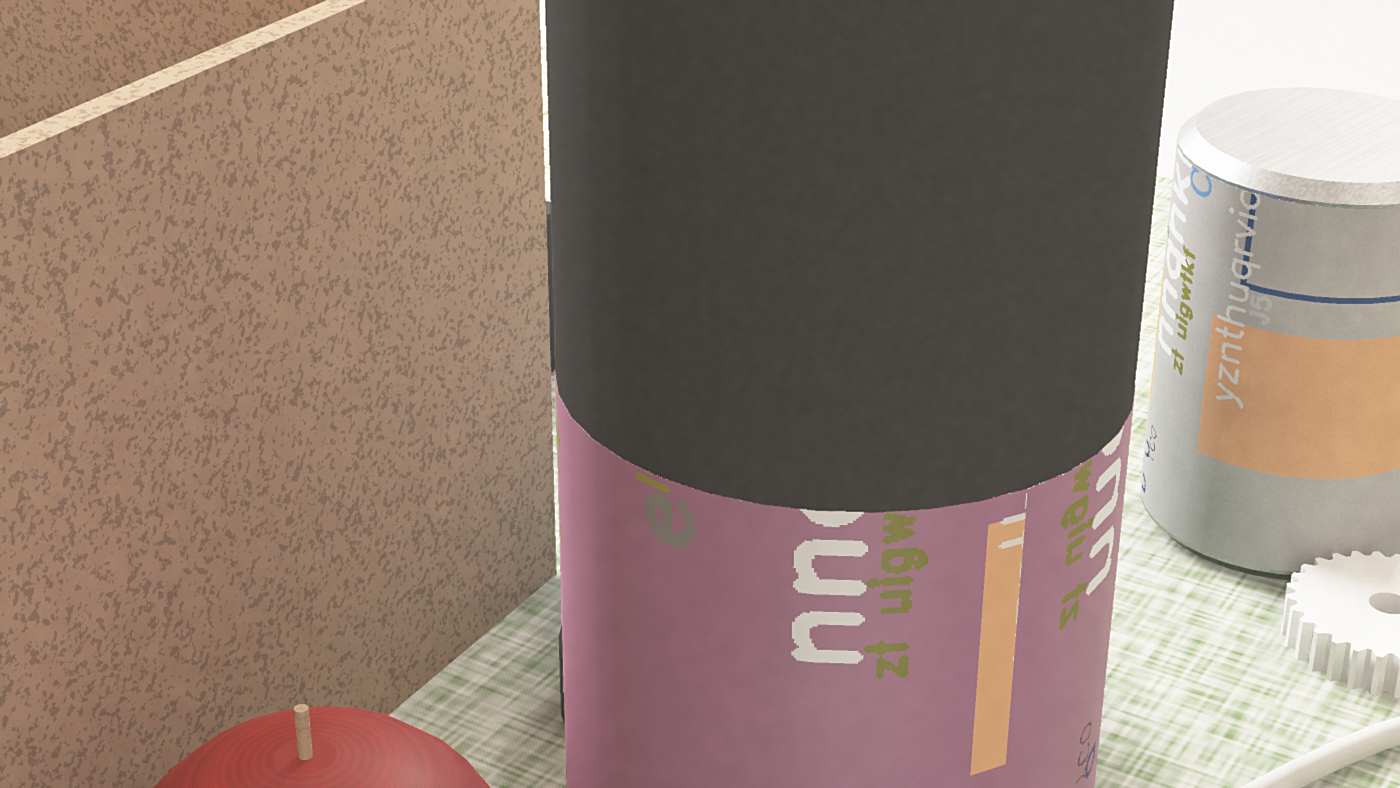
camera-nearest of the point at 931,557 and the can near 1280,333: the point at 931,557
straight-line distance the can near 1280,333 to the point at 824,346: 28 centimeters
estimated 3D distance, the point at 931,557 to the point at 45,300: 17 centimeters
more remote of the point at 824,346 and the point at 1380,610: the point at 1380,610
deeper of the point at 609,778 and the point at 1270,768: the point at 1270,768
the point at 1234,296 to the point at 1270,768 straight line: 12 centimeters
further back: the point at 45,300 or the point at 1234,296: the point at 1234,296
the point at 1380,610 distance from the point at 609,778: 28 centimeters
